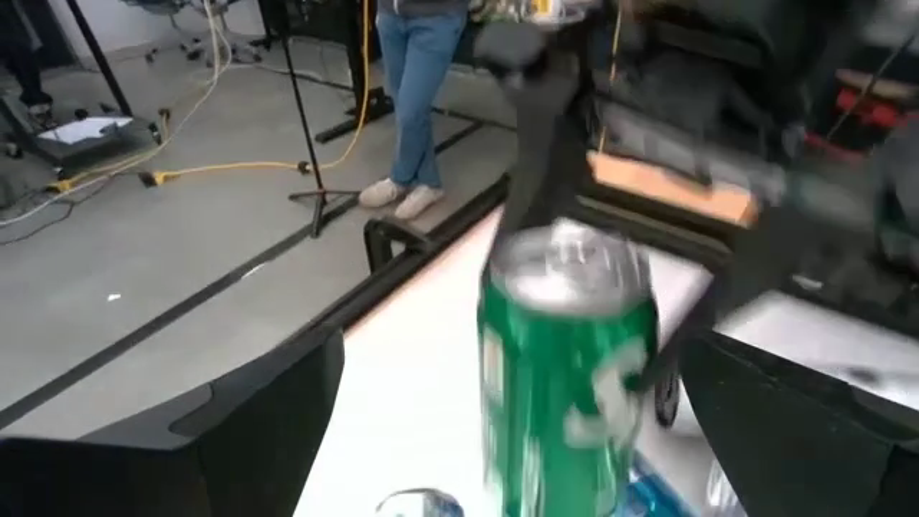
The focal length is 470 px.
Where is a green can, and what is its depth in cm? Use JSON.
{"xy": [566, 302], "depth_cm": 14.0}
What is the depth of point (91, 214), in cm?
211.0
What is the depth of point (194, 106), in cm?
308.0
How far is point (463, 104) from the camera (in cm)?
296.5
